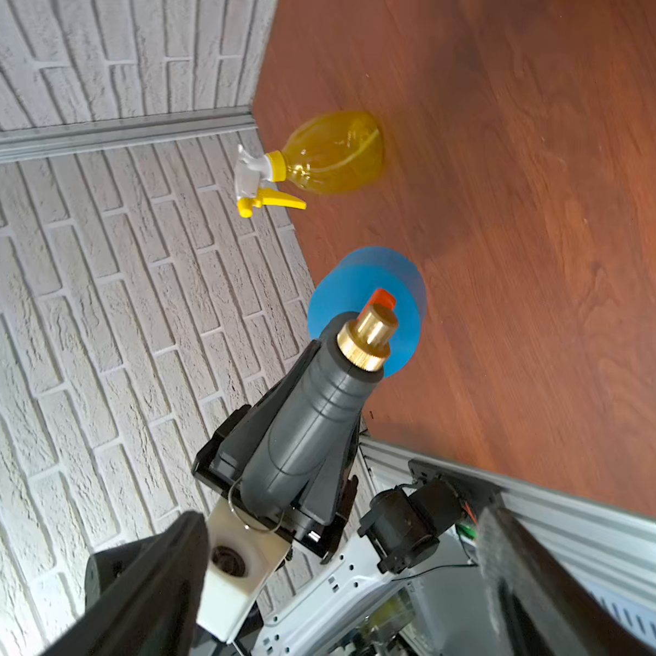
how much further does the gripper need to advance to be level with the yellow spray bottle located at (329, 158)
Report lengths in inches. 16.4
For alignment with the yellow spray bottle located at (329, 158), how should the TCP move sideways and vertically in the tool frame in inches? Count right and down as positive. (-0.9, -2.1)
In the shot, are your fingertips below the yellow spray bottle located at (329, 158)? yes
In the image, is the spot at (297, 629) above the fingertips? no
